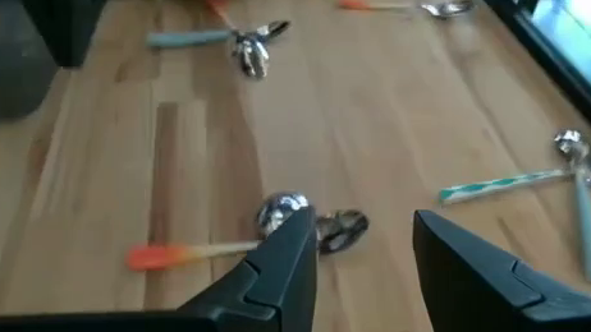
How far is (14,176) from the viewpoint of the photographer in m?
0.363

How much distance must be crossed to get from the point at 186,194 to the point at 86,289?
94 millimetres

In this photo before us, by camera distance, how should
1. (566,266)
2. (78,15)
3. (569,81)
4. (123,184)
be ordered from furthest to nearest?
(569,81), (123,184), (566,266), (78,15)

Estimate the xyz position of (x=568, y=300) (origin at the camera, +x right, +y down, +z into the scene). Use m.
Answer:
(0.041, 0.020, 0.059)

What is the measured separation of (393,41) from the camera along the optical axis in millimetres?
473

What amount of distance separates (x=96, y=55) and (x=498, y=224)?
434 millimetres

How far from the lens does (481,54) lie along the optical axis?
455mm

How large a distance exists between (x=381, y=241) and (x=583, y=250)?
0.157 m

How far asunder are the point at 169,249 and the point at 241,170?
0.086 m

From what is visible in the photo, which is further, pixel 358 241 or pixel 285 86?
pixel 285 86

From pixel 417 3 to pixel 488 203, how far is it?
31.2 centimetres

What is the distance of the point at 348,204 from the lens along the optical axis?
33.6 cm

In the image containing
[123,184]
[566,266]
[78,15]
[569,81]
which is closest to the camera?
[78,15]

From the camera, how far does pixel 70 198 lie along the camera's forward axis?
34.8cm

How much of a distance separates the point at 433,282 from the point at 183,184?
0.956 feet

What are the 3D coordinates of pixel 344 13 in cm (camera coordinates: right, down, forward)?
(6.3, -19.1, 51.1)

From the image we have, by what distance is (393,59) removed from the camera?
0.452m

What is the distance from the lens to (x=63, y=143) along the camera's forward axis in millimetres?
385

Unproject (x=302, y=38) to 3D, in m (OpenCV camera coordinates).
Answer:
(0.009, -0.147, 0.479)

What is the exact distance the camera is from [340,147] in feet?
1.225

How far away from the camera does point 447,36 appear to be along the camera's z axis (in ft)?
1.566

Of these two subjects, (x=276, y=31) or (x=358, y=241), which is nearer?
(x=358, y=241)

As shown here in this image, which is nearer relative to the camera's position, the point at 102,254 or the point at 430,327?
the point at 430,327
